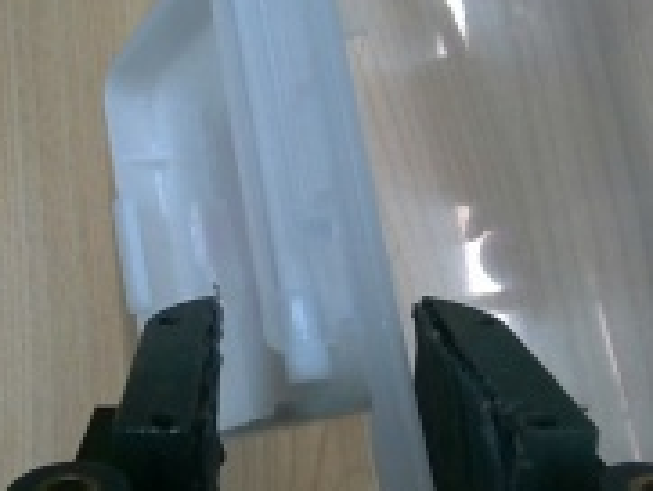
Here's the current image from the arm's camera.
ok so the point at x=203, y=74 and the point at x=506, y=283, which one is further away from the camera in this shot point at x=506, y=283
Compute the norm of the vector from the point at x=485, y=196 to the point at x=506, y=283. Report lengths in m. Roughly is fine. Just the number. 0.02
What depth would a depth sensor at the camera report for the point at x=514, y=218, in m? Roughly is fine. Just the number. 0.19
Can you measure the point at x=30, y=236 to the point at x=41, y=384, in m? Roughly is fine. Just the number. 0.04
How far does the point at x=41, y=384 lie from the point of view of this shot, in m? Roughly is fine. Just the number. 0.17
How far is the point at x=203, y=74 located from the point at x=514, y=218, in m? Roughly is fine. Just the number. 0.10
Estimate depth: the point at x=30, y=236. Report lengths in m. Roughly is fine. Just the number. 0.18
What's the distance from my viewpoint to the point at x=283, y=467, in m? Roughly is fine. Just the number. 0.17
